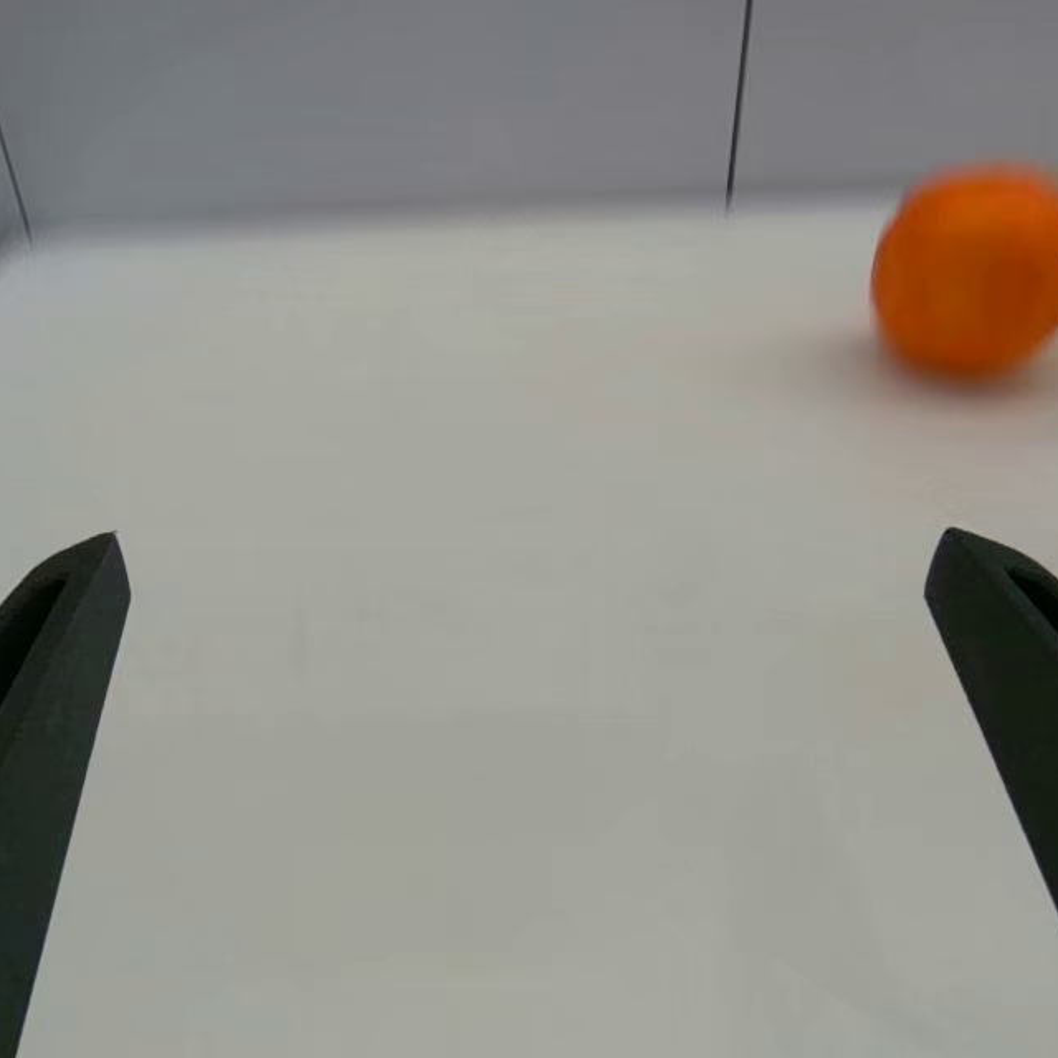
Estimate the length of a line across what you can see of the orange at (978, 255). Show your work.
Physical size ≈ 7.7 cm
Edge pixels: (978, 167), (978, 377)
Size in pixels = 377 - 167 = 210 px
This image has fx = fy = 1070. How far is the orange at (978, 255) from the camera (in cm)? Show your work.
Depth = focal length · physical size / size in pixels = 1070 · 7.7 / 210 = 39.2 cm
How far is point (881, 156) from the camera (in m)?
0.593
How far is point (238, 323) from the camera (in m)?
0.487
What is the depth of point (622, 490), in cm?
36.6
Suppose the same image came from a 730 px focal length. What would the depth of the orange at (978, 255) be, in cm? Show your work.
Depth = focal length · physical size / size in pixels = 730 · 7.7 / 210 = 26.8 cm
